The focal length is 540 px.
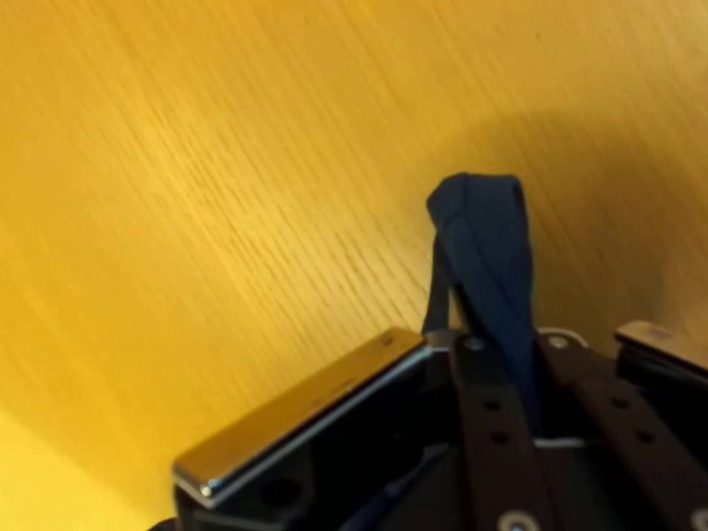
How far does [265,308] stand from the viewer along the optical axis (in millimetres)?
257

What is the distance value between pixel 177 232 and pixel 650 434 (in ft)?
0.745

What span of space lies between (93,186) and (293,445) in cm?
22.5

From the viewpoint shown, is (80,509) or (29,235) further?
(80,509)

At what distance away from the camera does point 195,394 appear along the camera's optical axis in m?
0.280

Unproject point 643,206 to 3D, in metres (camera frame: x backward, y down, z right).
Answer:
(-0.196, -0.022, 0.108)

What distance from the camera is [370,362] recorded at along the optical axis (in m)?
0.117

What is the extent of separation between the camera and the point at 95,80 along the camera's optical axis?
0.262 m

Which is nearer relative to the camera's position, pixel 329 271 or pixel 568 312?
pixel 568 312

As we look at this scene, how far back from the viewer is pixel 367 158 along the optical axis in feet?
0.743

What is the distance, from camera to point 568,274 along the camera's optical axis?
209 mm

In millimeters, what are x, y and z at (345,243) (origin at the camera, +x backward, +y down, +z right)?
(-237, -10, -3)

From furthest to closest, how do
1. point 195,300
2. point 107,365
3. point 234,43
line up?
point 107,365 > point 195,300 > point 234,43

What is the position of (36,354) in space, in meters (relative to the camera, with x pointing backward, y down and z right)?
(-0.310, 0.049, -0.173)

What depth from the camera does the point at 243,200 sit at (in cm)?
24.9

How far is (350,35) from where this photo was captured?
0.717ft

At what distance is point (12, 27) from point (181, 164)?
0.356 feet

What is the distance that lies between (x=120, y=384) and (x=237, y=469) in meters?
0.234

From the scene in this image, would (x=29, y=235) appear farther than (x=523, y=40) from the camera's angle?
Yes

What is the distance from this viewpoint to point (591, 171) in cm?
19.9

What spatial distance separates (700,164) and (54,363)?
324 millimetres

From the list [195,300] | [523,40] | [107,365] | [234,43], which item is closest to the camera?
[523,40]

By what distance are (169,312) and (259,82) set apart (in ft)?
0.394
